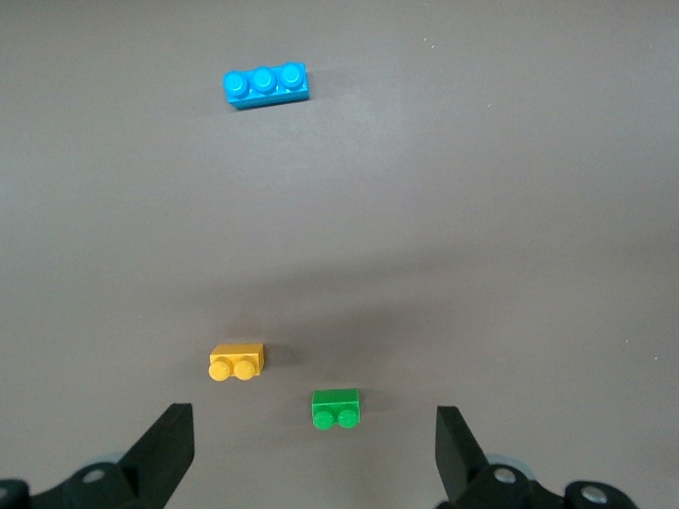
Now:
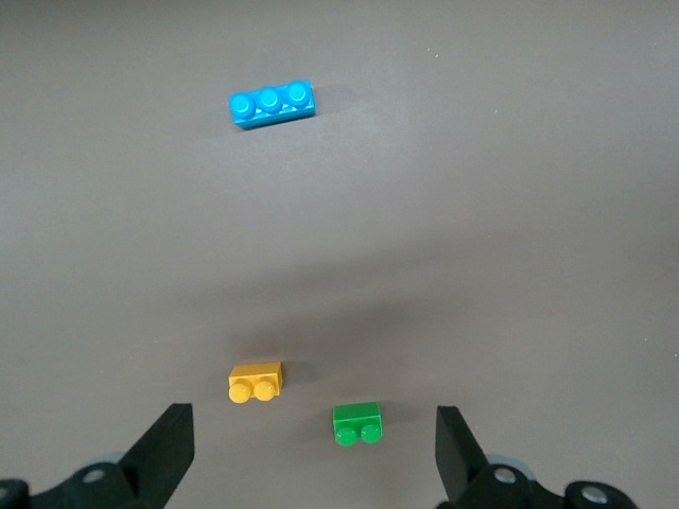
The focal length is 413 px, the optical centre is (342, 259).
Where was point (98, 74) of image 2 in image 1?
[94, 45]
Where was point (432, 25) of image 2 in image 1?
[430, 16]
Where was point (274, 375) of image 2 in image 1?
[255, 356]
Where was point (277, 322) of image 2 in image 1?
[261, 304]
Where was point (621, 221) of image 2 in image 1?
[607, 221]
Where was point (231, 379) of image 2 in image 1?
[212, 356]
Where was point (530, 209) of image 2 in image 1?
[519, 205]
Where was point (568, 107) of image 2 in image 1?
[561, 105]
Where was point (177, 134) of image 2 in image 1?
[171, 110]
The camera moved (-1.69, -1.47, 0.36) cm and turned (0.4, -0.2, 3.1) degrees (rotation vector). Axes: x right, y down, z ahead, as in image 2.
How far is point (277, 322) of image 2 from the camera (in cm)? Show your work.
In image 1: (261, 304)
Lens distortion: small
Without the rotation = (261, 304) rotated by (-0.4, 0.2, -3.1) degrees = (265, 311)
Parallax in x = 265 - 277 = -12 px
Pixels from centre = 265 - 342 = -77 px
Depth = (focal length * move right - pixels from centre * move ahead) / parallax = (413 * (-1.69) - (-77) * 0.36) / (-12) = (-697.97 - (-27.72)) / (-12) = -670.25 / (-12) = 55.9 cm
